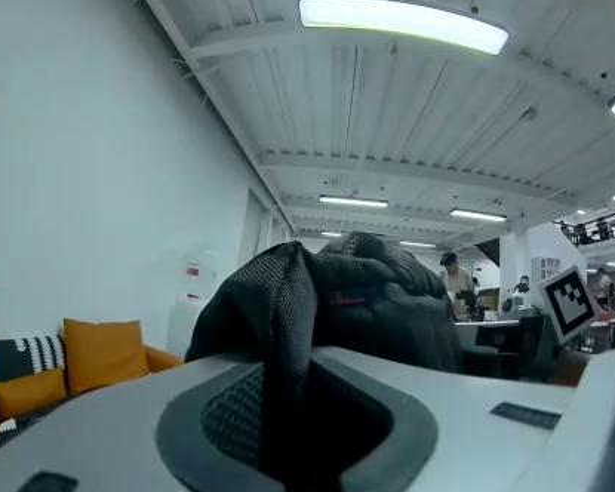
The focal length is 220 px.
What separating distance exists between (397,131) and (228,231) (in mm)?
2487

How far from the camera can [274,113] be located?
230.6 centimetres

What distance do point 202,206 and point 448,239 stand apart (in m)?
5.729

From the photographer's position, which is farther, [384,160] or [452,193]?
[452,193]

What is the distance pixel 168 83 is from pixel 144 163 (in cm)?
71.7

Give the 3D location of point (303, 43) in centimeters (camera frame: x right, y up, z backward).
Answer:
(-0.8, 140.7, -122.2)

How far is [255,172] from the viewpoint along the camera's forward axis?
12.010ft

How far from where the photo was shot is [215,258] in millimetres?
1906

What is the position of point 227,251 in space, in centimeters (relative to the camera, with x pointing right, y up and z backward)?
(-107.5, -7.6, -289.7)

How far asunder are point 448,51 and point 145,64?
212.7cm

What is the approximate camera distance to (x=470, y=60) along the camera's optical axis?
1.105m

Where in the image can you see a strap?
(289, 346)

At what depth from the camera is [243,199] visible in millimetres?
3296

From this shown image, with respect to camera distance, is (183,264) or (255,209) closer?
(183,264)

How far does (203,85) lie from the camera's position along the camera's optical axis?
160.3 cm

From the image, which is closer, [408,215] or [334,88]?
[334,88]

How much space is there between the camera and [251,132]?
2670mm

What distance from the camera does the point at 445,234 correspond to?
17.627ft
